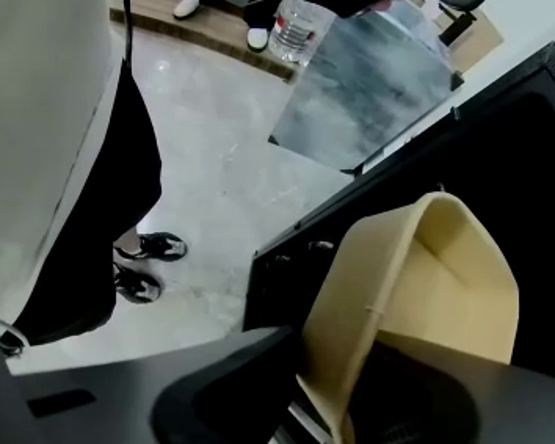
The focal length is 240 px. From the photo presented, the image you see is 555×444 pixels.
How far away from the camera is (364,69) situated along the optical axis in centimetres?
69.2

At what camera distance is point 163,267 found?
86.6cm

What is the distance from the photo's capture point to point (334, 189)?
4.041ft

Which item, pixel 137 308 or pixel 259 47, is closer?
pixel 137 308

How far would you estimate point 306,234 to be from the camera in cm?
51.1

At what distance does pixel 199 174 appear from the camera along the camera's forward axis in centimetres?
101.0

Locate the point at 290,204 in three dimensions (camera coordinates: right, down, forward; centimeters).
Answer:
(6.2, -8.2, 112.0)

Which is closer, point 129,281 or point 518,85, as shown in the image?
point 518,85

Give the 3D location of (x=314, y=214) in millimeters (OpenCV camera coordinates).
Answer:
(72, -16, 461)

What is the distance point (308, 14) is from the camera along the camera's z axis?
949 mm

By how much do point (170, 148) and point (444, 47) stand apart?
1217mm

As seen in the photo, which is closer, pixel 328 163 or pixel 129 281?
pixel 129 281

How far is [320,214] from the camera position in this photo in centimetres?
43.0

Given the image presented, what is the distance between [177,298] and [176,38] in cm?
138.8

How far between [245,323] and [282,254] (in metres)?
0.330

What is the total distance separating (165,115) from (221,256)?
69.7 centimetres

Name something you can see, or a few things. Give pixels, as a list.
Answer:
- pale yellow container (417,286)

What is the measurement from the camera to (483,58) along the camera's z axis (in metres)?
0.543
